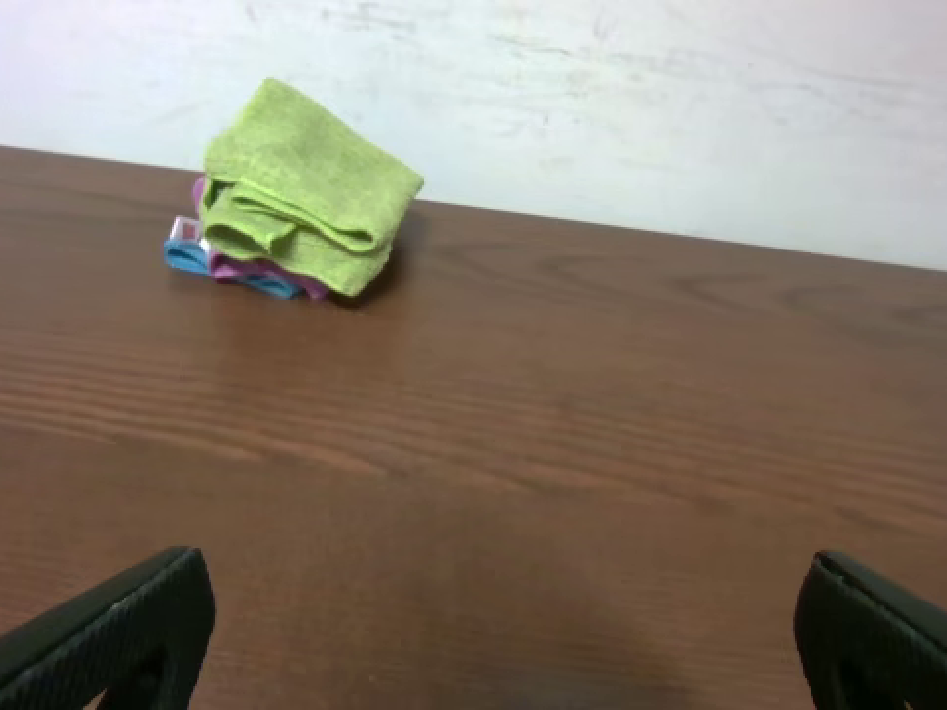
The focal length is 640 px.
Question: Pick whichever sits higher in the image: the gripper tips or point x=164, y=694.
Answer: The gripper tips.

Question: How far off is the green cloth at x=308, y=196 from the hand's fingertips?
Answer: 36.5 cm.

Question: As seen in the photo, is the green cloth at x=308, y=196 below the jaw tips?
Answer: No.

